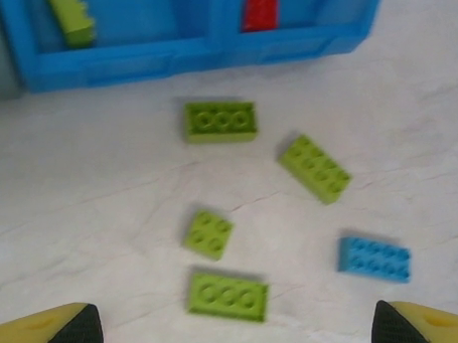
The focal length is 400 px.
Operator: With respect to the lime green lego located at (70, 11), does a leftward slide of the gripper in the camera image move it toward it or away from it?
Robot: toward it
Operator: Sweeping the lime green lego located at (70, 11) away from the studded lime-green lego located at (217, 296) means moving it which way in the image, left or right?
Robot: left
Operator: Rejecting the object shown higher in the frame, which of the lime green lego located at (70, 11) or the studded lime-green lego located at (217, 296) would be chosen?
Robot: the studded lime-green lego
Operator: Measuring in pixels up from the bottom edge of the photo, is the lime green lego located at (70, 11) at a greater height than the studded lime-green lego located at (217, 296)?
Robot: yes
